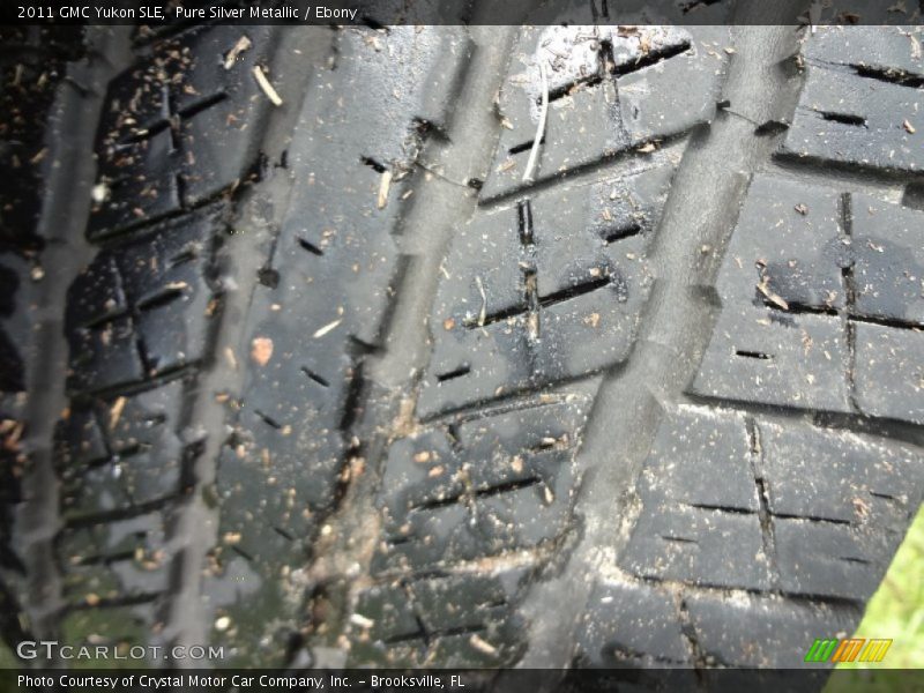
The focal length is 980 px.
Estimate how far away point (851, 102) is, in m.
0.170
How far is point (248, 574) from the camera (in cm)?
17.7
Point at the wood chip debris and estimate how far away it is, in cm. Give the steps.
Position in the image: (538, 127)
Opposite edges: (529, 181), (544, 62)
Size in pixels = √((544 - 529)² + (181 - 62)²) = 120 px
Actual size ≈ 2.1 cm
Depth = focal length × actual size / size in pixels = 980 × 2.1 / 120 = 17.1 cm
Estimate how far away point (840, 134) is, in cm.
17.0
